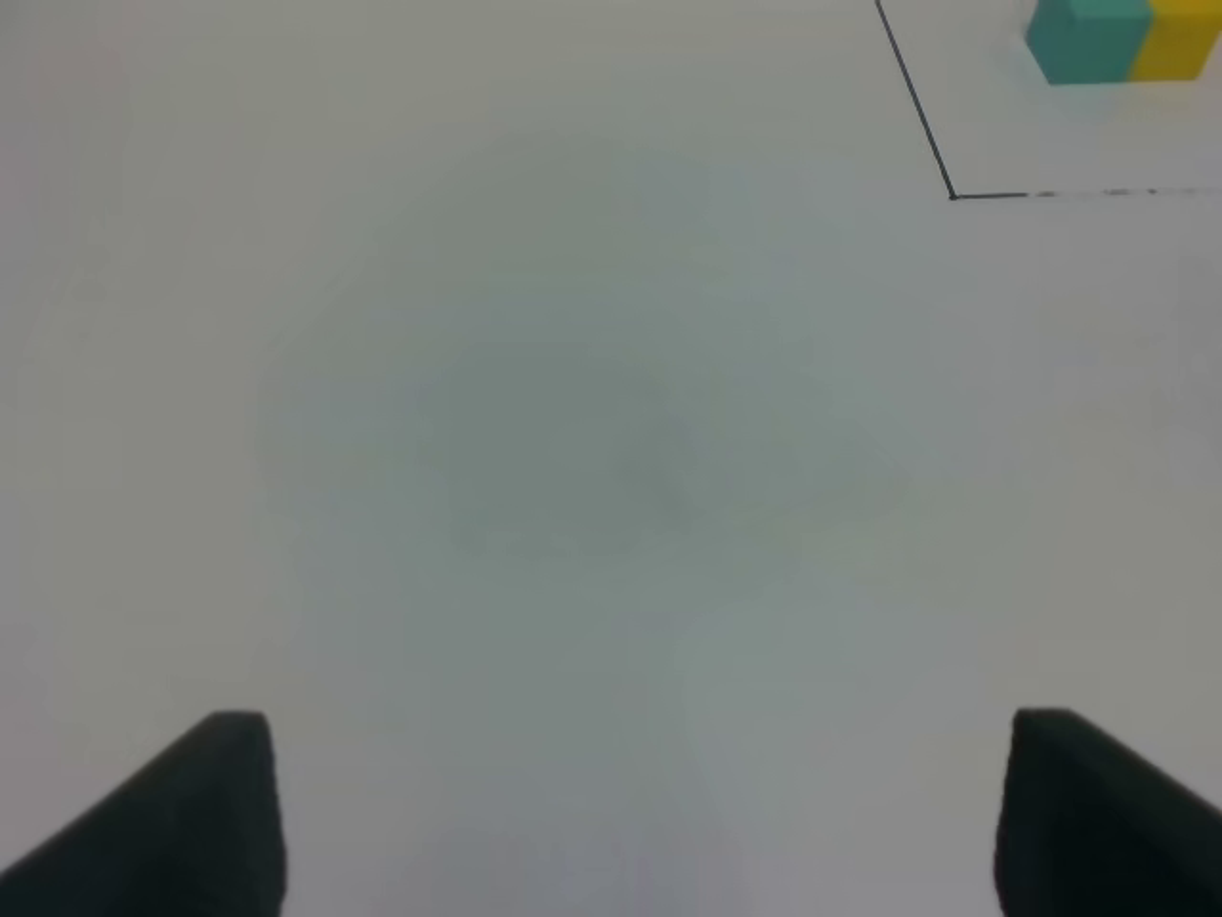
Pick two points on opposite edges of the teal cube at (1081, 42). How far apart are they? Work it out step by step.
Real span ≈ 5.5 cm
Endpoints: (1028, 42), (1142, 42)
Apparent span = 1142 - 1028 = 114 px
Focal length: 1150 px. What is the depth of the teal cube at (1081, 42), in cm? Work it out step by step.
Depth = focal length * real span / apparent span = 1150 * 5.5 / 114 = 55.5 cm
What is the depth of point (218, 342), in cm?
45.8
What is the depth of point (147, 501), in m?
0.412
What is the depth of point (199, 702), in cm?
36.8
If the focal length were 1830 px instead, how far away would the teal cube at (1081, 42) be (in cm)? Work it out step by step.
Depth = focal length * real span / apparent span = 1830 * 5.5 / 114 = 88.3 cm
